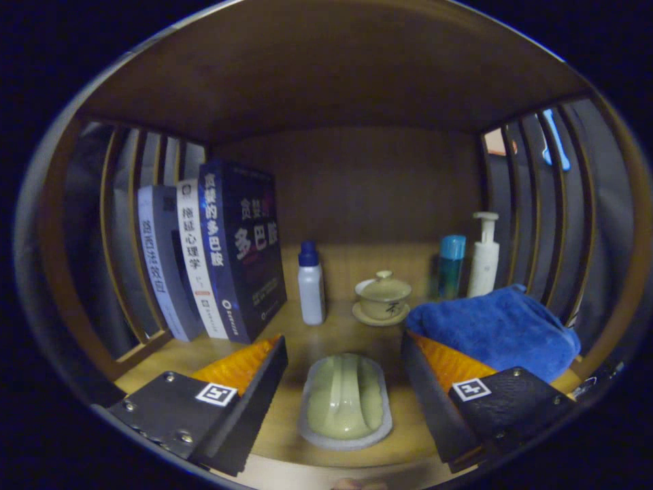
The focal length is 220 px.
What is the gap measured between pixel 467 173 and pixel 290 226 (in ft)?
1.143

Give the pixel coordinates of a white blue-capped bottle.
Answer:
(311, 284)

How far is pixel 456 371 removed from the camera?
0.256ft

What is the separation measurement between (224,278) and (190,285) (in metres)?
0.080

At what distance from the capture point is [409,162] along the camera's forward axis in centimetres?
34.8

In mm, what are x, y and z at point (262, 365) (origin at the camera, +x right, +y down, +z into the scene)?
(-35, 71, 96)

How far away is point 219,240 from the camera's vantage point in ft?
0.773

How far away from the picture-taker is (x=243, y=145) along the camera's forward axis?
1.223 ft

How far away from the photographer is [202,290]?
0.252 meters

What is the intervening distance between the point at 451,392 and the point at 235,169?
31.2 cm

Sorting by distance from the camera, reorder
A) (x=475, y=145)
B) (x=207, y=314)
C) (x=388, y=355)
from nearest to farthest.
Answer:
(x=388, y=355) < (x=207, y=314) < (x=475, y=145)

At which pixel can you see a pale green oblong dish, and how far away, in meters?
[346,403], 0.113 meters

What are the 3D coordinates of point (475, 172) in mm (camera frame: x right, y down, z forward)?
(276, -162, 330)

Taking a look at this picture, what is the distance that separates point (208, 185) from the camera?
226 millimetres

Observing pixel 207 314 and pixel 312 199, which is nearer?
pixel 207 314

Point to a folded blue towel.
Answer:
(497, 328)

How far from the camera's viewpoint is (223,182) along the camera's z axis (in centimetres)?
22.8

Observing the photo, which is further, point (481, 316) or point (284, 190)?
point (284, 190)

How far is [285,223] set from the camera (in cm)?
39.0

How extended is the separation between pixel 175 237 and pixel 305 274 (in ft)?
0.632
